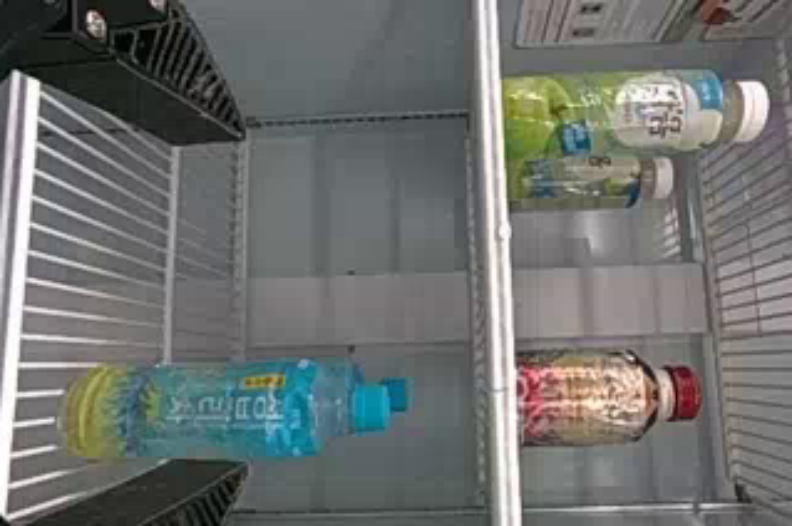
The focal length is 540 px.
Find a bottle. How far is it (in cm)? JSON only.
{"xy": [254, 410], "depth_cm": 33.7}
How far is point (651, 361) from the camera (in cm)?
63.6
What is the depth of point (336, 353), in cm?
65.3
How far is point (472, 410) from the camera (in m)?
0.644
